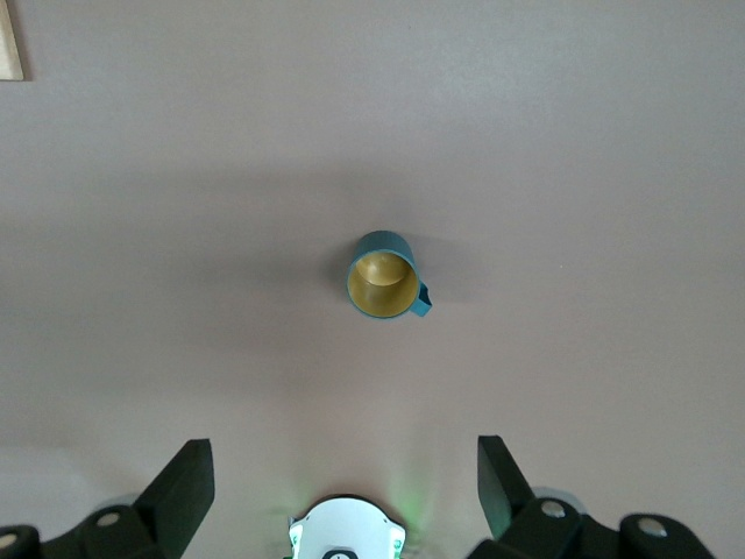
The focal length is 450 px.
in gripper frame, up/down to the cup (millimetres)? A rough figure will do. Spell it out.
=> up by four millimetres
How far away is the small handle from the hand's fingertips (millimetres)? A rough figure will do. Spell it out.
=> three hundred sixty millimetres
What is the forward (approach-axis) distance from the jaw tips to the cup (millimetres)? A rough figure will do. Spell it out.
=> four hundred ten millimetres
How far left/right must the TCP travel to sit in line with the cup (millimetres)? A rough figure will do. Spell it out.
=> right by thirty millimetres
